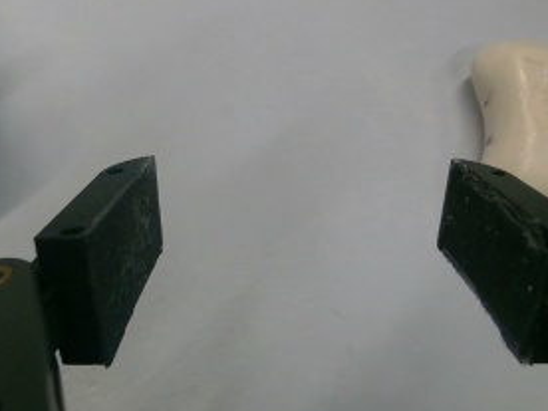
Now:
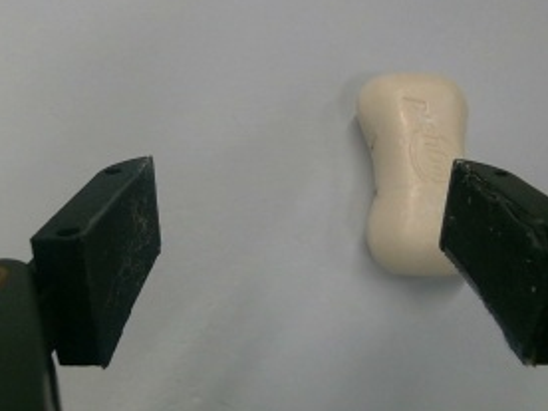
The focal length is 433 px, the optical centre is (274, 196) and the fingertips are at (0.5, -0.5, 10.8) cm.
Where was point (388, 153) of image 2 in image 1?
[506, 105]
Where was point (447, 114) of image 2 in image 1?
out of view
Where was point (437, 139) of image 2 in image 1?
out of view
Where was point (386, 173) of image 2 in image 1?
[502, 123]
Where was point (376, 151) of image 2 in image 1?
[491, 106]
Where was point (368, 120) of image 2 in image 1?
[484, 78]
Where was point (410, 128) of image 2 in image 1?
[528, 84]
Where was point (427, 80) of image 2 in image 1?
[543, 47]
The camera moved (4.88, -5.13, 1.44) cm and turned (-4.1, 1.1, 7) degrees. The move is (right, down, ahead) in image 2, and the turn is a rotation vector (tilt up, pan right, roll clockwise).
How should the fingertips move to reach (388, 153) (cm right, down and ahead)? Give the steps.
Match in image 1: (506, 105)
Lens distortion: small
Corrected for the turn = (506, 105) rotated by (4.1, -1.1, -7) degrees = (485, 46)
Shift in y = 46 - 153 = -107 px
Pixels from centre = 46 - 196 = -150 px
Depth = (focal length * move down - pixels from centre * move ahead) / shift = (433 * (-5.13) - (-150) * 1.44) / (-107) = (-2221.29 - (-216)) / (-107) = -2005.29 / (-107) = 18.7 cm
Right of the camera = (x - centre x) * depth / focal length = (388 - 274) * 18.7 / 433 = 4.9 cm
Down from the camera = (y - centre y) * depth / focal length = (153 - 196) * 18.7 / 433 = -1.9 cm
Offset = (right, down, depth) - fingertips = (4.9, -1.9, 18.7) - (0.5, -0.5, 10.8) = (4.4, -1.4, 7.9) cm
Would closing now pinch that exact spot? no
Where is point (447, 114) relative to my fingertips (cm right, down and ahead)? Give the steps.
Match in image 1: out of view, so can't triangulate
Depth ~ 18.3 cm
Right of the camera = (x - centre x) * depth / focal length = (447 - 274) * 18.3 / 433 = 7.3 cm
Down from the camera = (y - centre y) * depth / focal length = (114 - 196) * 18.3 / 433 = -3.5 cm
Offset = (right, down, depth) - fingertips = (7.3, -3.5, 18.3) - (0.5, -0.5, 10.8) = (6.8, -3.0, 7.5) cm
Would closing now pinch that exact spot? no
